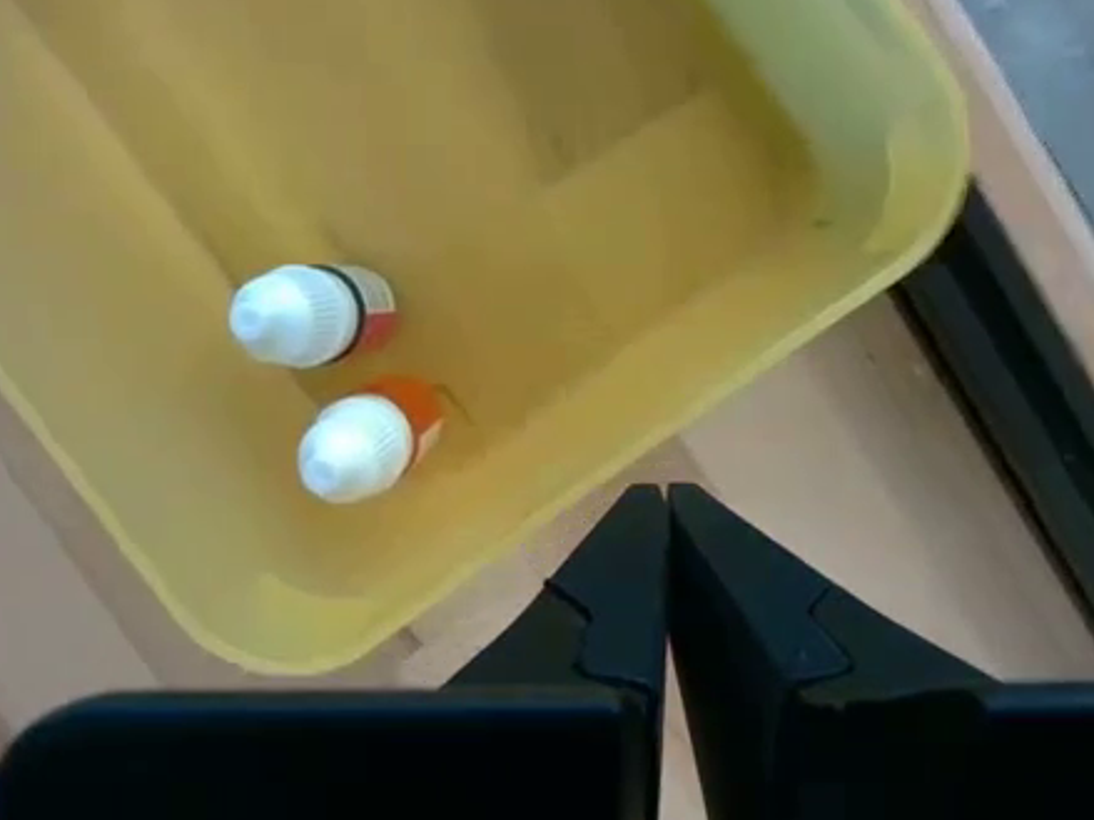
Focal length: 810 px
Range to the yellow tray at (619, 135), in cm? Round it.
17
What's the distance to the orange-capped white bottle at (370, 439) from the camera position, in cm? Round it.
14
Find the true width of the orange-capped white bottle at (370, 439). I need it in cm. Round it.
2
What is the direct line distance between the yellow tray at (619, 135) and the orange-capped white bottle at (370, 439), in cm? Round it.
8
